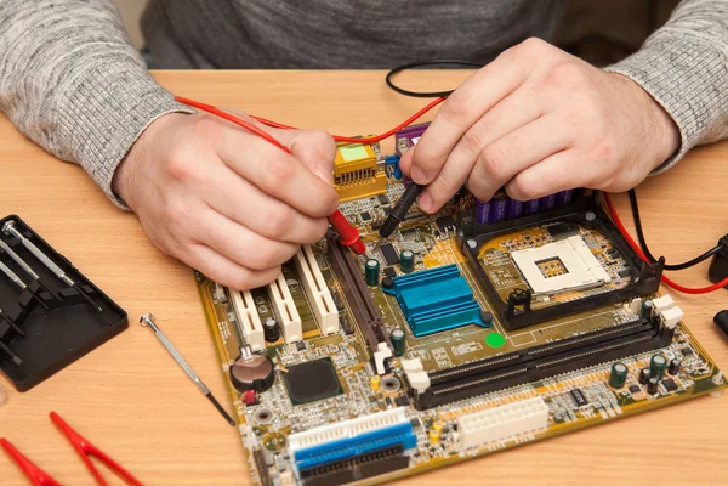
the screwdriver @ 183,363 depth from viewpoint: 0.57 m
estimated depth of the integrated circuit chip @ 312,382: 0.56 m
